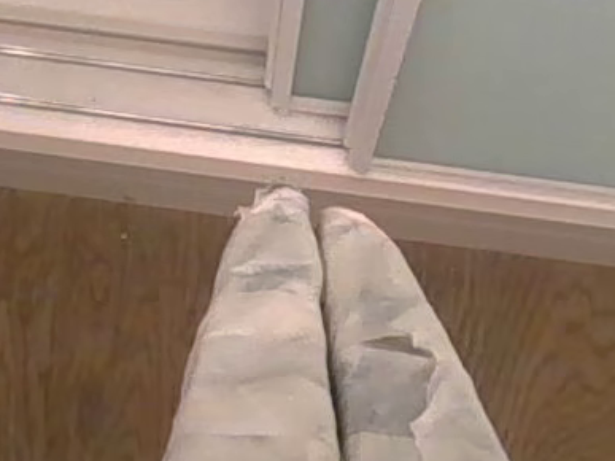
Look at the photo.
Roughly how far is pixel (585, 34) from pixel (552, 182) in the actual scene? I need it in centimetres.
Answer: About 16 centimetres, straight-line.
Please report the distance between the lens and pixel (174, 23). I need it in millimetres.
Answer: Estimated at 768 millimetres.
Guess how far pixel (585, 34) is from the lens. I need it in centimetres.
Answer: Roughly 60 centimetres from the viewpoint.
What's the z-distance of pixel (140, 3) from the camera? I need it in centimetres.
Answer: 77 centimetres.
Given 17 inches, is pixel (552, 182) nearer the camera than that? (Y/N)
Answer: N
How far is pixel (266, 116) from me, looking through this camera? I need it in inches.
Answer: Maybe 29 inches.
